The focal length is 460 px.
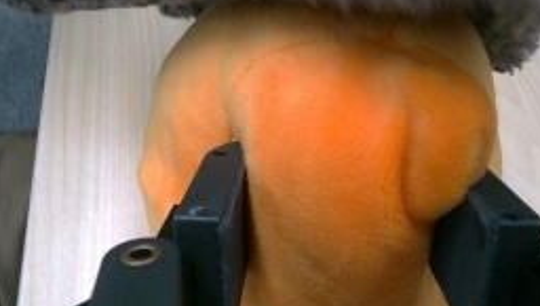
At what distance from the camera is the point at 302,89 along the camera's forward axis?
0.080 m

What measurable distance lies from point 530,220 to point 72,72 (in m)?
0.239

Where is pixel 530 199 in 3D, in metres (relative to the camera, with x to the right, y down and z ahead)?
(0.128, 0.023, 0.219)

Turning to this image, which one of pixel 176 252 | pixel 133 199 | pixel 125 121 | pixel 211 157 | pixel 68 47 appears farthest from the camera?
pixel 68 47

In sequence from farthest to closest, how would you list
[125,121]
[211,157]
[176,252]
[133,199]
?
[125,121]
[133,199]
[211,157]
[176,252]

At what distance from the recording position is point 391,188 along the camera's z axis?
0.079 metres

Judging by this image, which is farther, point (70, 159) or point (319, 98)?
point (70, 159)

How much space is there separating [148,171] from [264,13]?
0.228 ft

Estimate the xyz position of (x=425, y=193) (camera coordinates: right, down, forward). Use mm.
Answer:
(27, 7, 79)

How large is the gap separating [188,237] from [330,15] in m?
0.047

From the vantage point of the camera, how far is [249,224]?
0.293 feet

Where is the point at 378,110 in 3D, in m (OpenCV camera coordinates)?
(0.019, -0.007, 0.077)

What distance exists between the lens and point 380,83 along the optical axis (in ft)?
0.257

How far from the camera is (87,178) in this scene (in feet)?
0.700

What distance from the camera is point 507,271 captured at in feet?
0.237

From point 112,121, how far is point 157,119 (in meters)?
0.117

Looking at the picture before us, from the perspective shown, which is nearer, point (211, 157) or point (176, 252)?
point (176, 252)

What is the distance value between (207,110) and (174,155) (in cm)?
2.3

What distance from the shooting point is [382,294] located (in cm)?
8.8

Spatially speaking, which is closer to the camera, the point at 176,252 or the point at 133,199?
the point at 176,252

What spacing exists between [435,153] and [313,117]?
22 millimetres

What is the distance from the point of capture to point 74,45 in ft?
0.861

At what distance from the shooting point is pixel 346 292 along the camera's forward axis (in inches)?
3.40
